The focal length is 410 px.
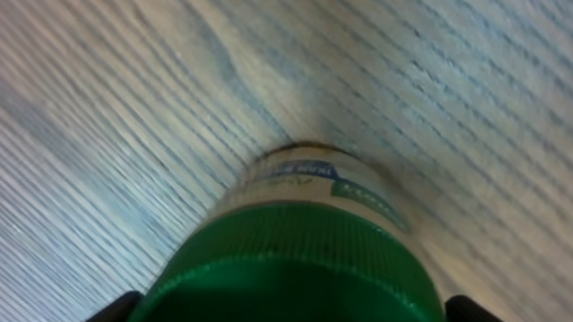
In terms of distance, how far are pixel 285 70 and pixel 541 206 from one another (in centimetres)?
10.2

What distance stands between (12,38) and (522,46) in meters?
0.175

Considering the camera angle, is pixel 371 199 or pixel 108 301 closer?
pixel 371 199

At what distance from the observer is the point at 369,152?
0.144m

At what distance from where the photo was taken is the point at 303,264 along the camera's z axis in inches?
2.57

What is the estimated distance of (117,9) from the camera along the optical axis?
14.3cm

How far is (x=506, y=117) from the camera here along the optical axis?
0.135m

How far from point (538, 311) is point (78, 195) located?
0.181 m

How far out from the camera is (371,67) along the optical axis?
0.137m

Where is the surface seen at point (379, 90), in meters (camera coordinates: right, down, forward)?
(0.032, -0.024, 0.138)

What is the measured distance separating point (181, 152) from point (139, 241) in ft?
0.134

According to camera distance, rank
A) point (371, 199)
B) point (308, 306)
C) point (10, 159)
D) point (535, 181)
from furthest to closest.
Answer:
point (10, 159), point (535, 181), point (371, 199), point (308, 306)

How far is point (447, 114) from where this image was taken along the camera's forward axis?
137 mm

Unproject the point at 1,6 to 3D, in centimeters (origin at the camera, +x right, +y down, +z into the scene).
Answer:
(-9.8, -5.4, 14.7)

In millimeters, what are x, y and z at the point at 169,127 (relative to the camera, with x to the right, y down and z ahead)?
(-42, -12, 150)

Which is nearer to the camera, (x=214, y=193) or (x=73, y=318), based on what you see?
(x=214, y=193)

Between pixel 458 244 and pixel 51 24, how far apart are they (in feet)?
0.539

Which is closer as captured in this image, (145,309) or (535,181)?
(145,309)

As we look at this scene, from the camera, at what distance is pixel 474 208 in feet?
0.472

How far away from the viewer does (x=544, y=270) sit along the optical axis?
0.479 ft

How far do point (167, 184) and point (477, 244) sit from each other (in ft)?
0.382

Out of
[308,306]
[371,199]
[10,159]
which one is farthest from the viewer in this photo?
[10,159]

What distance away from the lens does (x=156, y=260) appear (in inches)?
6.46
